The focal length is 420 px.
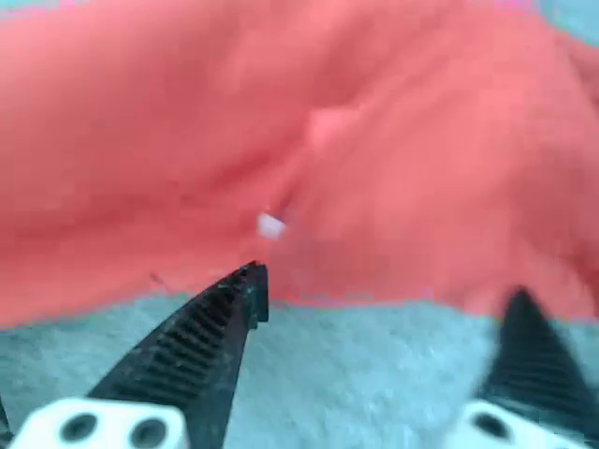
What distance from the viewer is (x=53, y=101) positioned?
0.429ft

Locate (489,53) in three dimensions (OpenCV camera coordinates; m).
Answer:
(0.062, -0.053, 0.136)

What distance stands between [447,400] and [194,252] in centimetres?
15.8

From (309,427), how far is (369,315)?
8.4 centimetres

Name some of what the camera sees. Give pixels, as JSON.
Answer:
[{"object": "red shirt", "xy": [374, 140]}]

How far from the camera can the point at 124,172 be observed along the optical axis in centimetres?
14.5

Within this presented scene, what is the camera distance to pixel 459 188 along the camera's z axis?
0.14 metres

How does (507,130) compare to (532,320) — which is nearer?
(532,320)

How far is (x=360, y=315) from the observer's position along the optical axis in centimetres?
20.3

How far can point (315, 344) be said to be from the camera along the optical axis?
0.21 metres

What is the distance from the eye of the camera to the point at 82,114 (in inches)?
5.29

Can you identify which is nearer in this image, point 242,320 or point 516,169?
point 242,320

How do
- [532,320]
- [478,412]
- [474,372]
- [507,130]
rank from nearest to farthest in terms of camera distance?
[478,412] < [532,320] < [507,130] < [474,372]

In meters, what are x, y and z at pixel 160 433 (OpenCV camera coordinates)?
(-0.022, 0.036, 0.072)

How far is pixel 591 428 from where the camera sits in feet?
0.22

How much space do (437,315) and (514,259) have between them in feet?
0.19

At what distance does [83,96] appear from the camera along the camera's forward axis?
0.13m

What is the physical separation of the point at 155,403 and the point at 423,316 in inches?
5.86
